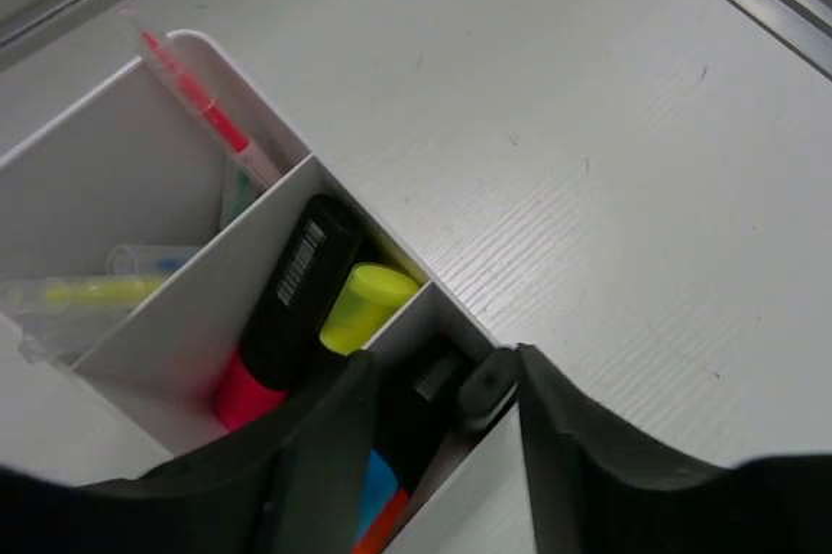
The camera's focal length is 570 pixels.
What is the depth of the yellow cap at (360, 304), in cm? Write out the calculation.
Actual size ~ 3.8 cm
Opposite edges: (322, 344), (395, 269)
Size in the image = sqrt((395 - 322)**2 + (344 - 269)**2) = 105 px
Distance from the camera = focal length * actual size / size in the image = 570 * 3.8 / 105 = 20.6 cm
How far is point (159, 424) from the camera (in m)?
0.17
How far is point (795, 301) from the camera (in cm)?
28.3
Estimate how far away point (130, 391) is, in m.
0.17
